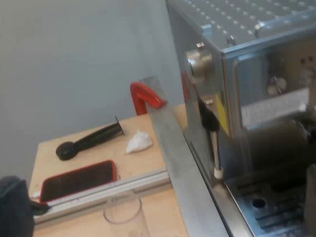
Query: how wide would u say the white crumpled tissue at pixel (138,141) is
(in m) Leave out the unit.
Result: 0.054
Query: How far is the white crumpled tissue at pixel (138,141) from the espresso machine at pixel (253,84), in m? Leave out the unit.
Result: 0.435
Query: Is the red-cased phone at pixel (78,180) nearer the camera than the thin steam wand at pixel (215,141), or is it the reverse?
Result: thin steam wand
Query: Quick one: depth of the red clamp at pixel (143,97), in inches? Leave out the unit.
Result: 31.2
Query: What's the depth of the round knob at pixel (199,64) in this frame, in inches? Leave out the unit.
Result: 15.3
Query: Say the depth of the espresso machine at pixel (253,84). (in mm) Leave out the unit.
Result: 324
